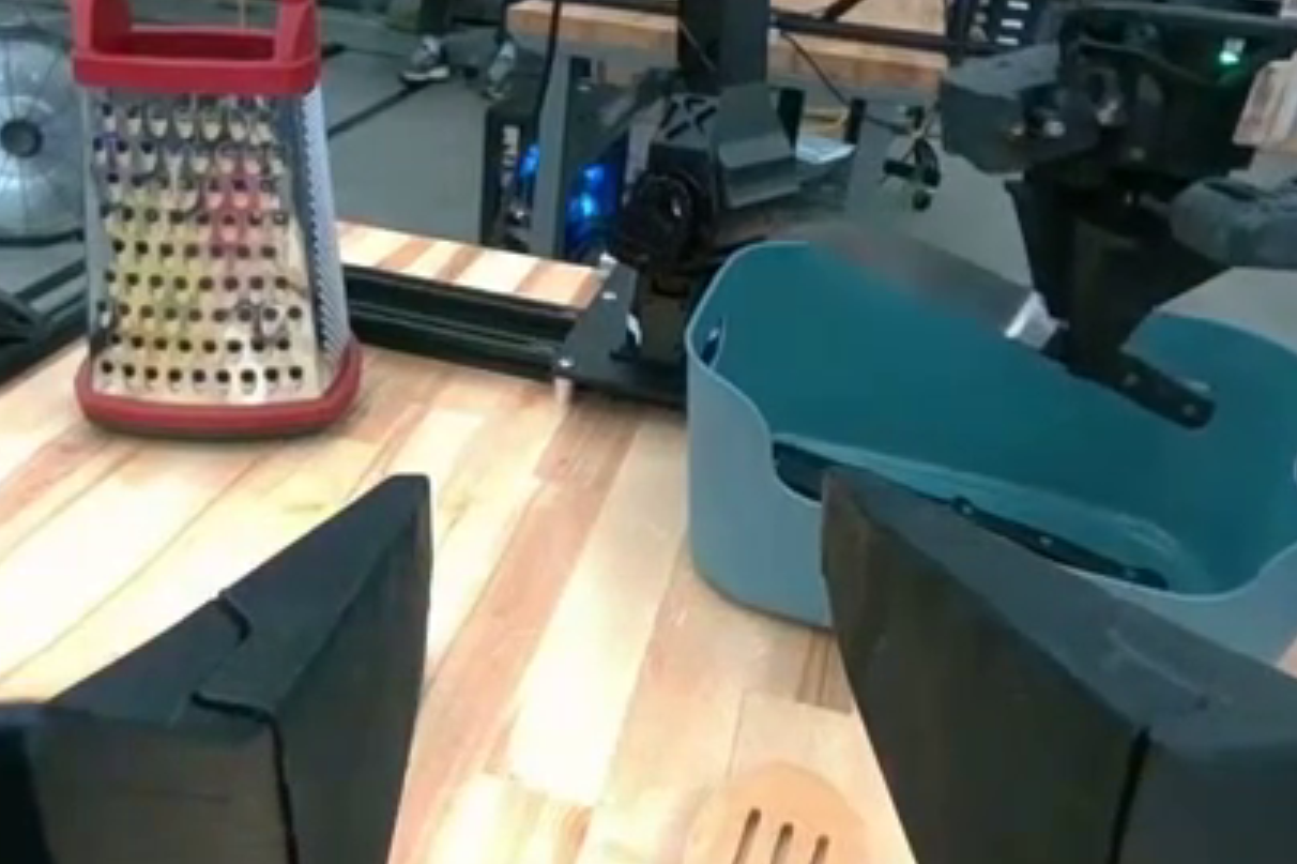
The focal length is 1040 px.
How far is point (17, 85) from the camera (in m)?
2.582
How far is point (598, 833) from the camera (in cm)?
37.1
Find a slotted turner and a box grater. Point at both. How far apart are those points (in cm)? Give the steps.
Slotted turner: pixel (778, 843), depth ≈ 37.2 cm
Box grater: pixel (223, 342), depth ≈ 55.4 cm
Offset across the image ≈ 31.2 cm
Depth offset = 55.4 - 37.2 = 18.2 cm
Straight-line distance = √(offset across the image² + depth offset²) = √(31.2² + 18.2²) = 36.1 cm
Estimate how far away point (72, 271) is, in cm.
266.6
